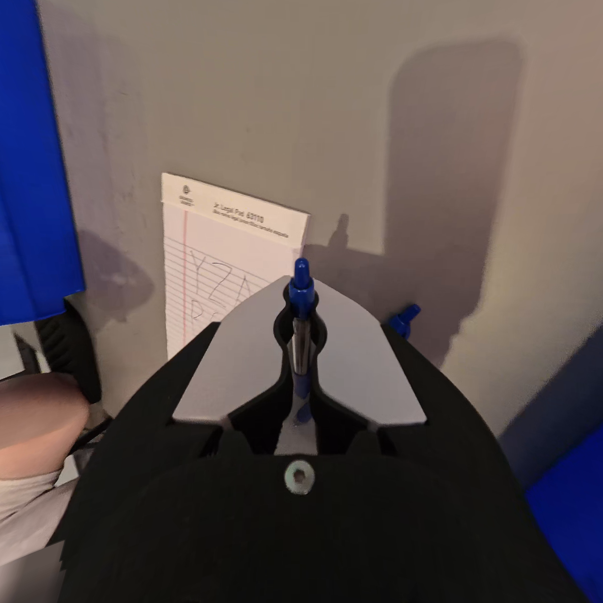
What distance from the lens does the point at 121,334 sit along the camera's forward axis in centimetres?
30.7

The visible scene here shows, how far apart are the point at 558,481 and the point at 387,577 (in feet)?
0.474

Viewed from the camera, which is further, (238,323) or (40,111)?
(40,111)

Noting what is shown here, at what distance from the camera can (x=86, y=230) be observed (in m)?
0.271

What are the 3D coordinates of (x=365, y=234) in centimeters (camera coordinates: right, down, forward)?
(3.6, -3.7, 14.1)

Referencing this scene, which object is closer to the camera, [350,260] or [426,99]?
[426,99]

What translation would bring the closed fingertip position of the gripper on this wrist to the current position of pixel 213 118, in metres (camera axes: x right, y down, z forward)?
(-0.056, -0.107, 0.019)

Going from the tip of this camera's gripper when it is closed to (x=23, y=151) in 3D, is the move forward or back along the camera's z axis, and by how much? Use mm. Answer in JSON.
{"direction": "forward", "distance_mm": 82}

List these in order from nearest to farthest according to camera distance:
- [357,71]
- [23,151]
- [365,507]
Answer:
[365,507] → [357,71] → [23,151]

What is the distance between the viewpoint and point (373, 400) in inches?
2.65

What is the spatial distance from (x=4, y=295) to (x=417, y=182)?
1.219 ft

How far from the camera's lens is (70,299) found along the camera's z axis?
1.126 feet

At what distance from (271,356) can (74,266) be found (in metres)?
0.338

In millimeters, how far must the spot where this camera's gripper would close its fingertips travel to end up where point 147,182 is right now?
165

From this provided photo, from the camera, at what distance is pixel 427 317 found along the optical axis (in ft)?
0.458

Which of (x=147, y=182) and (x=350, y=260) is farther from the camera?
(x=147, y=182)

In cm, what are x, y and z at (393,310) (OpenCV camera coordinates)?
(5.4, 0.5, 14.7)

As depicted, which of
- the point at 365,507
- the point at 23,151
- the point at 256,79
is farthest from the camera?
the point at 23,151

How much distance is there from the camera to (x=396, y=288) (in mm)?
142

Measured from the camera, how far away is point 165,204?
0.669 ft

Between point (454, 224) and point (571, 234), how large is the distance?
0.042 meters

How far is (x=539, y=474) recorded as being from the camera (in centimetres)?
13.5

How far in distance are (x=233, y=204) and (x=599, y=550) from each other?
0.232 meters

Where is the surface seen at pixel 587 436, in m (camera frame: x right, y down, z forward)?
(0.138, 0.065, 0.122)

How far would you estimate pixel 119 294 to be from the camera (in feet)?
0.920

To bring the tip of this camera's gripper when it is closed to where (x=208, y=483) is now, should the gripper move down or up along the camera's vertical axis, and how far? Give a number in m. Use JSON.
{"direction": "down", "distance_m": 0.044}

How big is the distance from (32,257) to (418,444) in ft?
1.210
